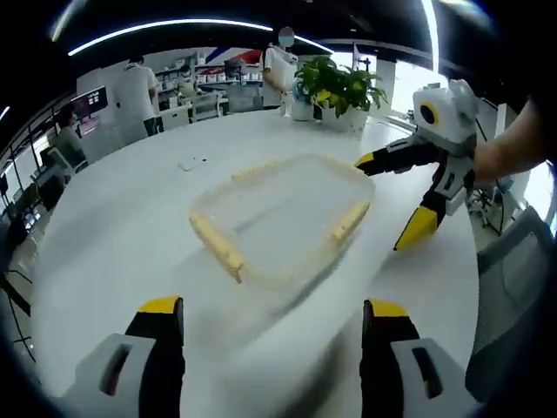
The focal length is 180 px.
| the surface at <161, 120> or the container at <280, 219> in front | container at <280, 219> |
| range to the surface at <368, 252> (centimeters) | 20 |
| camera range to the surface at <409, 311> (centimeters) | 14 |
| the surface at <343, 115> depth (centimeters) | 63 |
| depth reading for the surface at <289, 262> (centimeters) | 19 |
